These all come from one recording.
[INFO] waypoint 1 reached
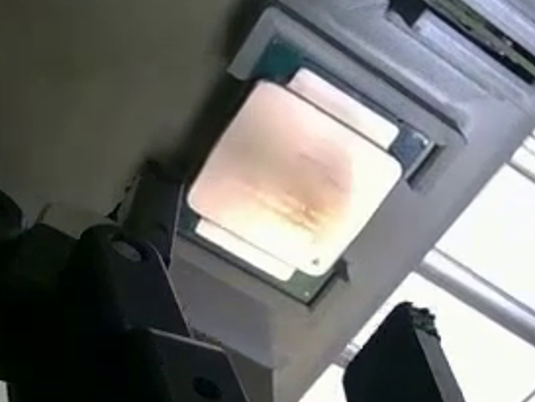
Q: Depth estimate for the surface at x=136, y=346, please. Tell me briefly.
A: About 89 mm.
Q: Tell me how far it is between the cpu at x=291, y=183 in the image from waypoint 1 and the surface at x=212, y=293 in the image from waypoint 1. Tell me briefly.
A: 46 mm
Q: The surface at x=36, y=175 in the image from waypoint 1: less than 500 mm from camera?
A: Yes.
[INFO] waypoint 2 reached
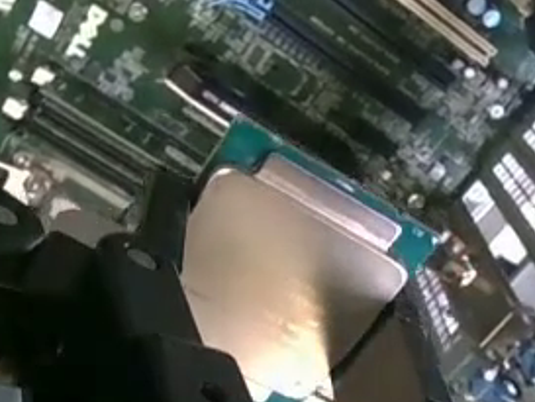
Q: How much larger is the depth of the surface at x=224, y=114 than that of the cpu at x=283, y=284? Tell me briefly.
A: Close to 162 mm.
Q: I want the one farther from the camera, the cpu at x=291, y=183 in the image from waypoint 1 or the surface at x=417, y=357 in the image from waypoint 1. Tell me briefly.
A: The cpu at x=291, y=183 in the image from waypoint 1 sits farther back.
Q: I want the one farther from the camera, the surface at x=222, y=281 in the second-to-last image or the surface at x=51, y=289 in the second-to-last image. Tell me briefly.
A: The surface at x=222, y=281 in the second-to-last image is deeper.
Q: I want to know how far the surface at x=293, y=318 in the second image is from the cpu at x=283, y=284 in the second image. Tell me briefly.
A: approx 7 mm
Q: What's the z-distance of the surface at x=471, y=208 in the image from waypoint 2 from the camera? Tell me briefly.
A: About 381 mm from the camera.
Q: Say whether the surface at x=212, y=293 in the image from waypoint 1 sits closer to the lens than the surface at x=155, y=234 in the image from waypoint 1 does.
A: No.
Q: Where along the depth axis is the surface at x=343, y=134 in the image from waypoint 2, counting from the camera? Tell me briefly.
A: Around 386 mm.
